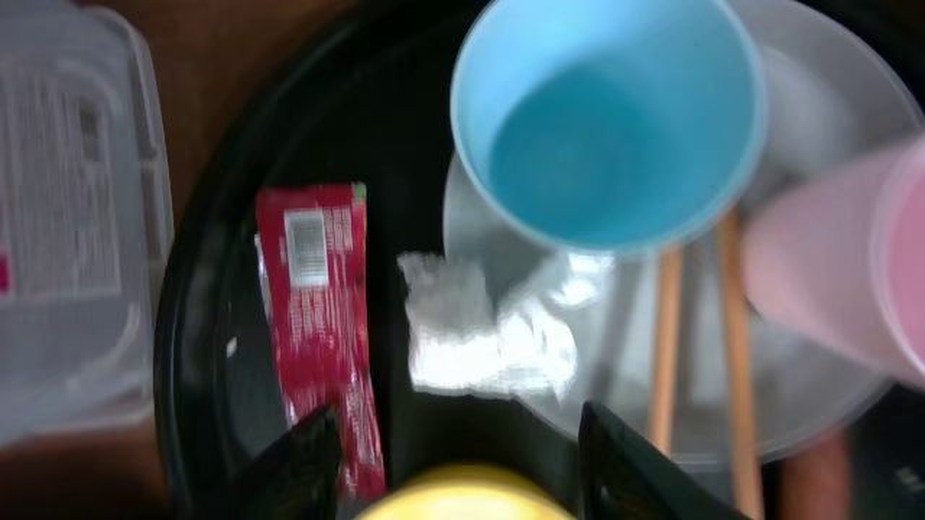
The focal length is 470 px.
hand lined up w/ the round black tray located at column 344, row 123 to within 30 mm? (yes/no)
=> No
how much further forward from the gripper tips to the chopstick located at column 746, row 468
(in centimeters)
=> 5.4 cm
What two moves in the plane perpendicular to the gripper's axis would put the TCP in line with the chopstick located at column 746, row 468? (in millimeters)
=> Right 109 mm, then down 77 mm
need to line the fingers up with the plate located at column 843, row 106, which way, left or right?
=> Right
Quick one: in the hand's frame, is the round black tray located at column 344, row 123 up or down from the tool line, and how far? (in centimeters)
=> Up 3.5 cm
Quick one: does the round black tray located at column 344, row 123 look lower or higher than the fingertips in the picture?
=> Higher
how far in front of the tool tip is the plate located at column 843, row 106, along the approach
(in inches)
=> 4.9 in
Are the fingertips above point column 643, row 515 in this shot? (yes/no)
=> Yes
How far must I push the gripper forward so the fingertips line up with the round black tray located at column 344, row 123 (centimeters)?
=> 14.9 cm
